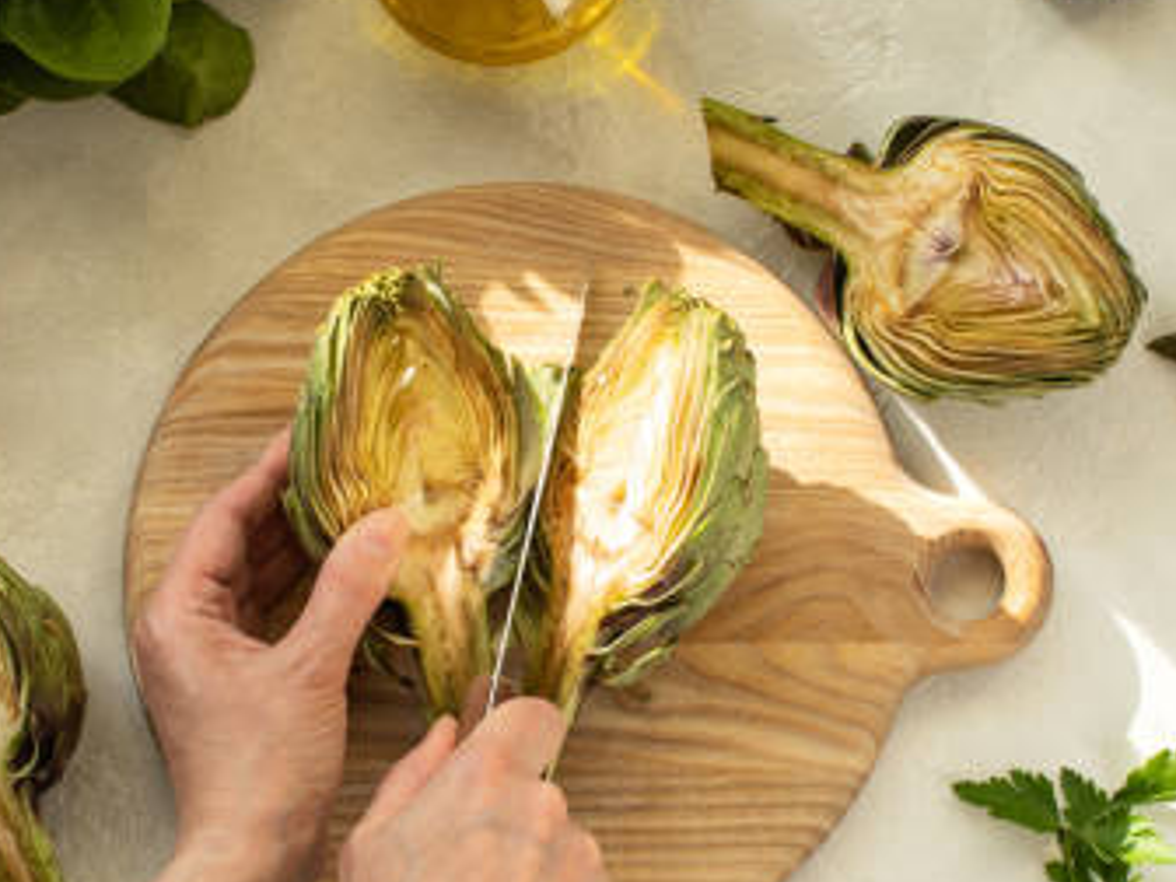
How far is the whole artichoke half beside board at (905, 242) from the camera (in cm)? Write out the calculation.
Endpoints: (714, 184), (1108, 218)
Real size ≈ 13.1 cm
Apparent size = √((1108 - 714)² + (218 - 184)²) = 395 px
Focal length ≈ 2980 px
Depth = focal length · real size / apparent size = 2980 · 13.1 / 395 = 98.8 cm
